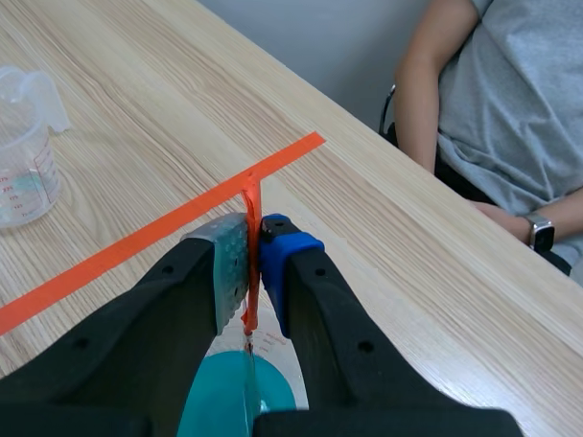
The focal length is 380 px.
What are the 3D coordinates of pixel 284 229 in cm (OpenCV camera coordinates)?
(-0.2, 0.3, 11.4)

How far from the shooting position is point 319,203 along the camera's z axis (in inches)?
14.80

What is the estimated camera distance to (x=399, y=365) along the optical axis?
6.2 centimetres

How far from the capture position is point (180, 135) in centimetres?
40.1

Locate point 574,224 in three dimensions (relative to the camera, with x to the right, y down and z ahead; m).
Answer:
(0.432, 0.009, 0.564)

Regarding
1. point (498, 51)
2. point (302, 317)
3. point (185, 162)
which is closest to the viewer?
point (302, 317)

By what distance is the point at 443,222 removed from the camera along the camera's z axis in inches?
15.26

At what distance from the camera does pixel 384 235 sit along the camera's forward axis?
1.201 feet

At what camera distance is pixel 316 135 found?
17.09 inches

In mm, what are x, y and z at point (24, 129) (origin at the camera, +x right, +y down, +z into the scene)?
(-262, -87, 364)

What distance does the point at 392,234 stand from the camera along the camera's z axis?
1.209 feet

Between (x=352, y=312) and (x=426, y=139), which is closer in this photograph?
(x=352, y=312)

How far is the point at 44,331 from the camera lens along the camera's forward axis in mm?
265

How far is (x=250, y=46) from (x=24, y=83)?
306 mm

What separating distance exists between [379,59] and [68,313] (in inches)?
33.03

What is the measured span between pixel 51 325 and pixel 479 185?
0.59 m

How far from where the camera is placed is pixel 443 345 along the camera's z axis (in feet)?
1.01

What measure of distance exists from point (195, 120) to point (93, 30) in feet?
0.70

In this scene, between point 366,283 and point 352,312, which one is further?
point 366,283

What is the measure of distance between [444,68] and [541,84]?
0.18 m

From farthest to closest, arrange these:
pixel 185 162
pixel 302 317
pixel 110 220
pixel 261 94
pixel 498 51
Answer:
pixel 498 51 → pixel 261 94 → pixel 185 162 → pixel 110 220 → pixel 302 317

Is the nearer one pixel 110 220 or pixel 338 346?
pixel 338 346

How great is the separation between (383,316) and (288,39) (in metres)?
0.72
